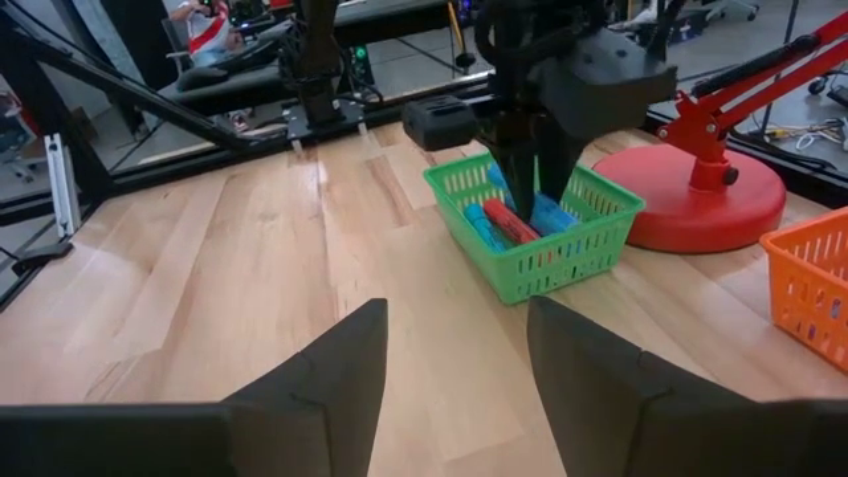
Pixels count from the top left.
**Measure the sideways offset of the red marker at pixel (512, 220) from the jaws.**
Right: 6.6 centimetres.

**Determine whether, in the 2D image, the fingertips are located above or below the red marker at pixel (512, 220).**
Below.

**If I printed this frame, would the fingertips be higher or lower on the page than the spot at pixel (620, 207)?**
Lower.

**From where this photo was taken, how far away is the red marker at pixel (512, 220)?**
~36.1 centimetres.

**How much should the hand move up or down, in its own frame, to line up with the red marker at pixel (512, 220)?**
Down: 5.4 centimetres.

